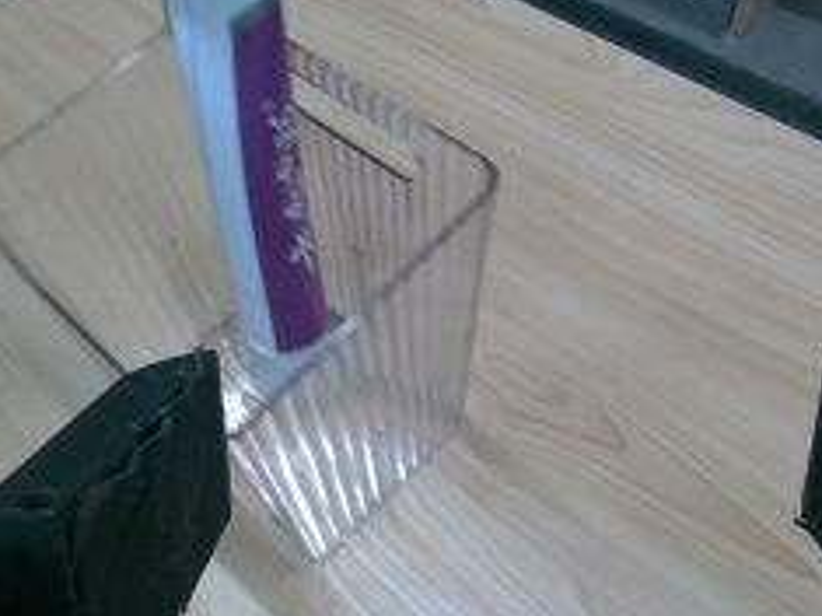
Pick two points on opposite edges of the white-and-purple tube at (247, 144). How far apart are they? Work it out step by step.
Real size ~ 2.7 cm
Opposite edges: (203, 154), (295, 134)
Size in pixels = sqrt((295 - 203)**2 + (154 - 134)**2) = 94 px
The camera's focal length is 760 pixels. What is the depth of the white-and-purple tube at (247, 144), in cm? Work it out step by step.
Distance from the camera = focal length * real size / size in pixels = 760 * 2.7 / 94 = 21.8 cm
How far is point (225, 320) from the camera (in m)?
0.29
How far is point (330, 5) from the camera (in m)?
0.41
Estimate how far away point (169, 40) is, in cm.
21.1
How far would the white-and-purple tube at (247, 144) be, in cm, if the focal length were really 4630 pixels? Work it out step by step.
Distance from the camera = focal length * real size / size in pixels = 4630 * 2.7 / 94 = 133.0 cm
